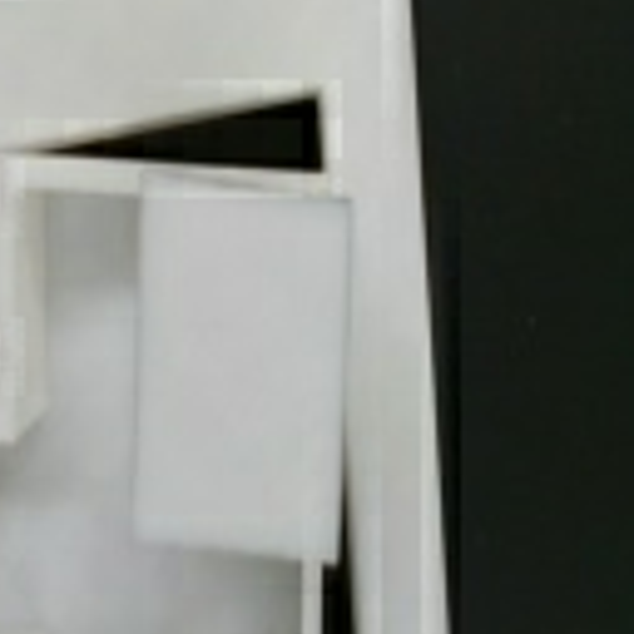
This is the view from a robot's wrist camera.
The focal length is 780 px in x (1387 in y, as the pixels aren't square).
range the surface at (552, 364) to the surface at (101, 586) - 0.122 m
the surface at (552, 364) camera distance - 0.206 m
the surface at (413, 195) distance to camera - 0.174 m
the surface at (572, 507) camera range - 0.208 m
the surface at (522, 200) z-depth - 0.203 m
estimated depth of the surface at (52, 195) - 0.195 m
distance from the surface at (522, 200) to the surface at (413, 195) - 0.043 m
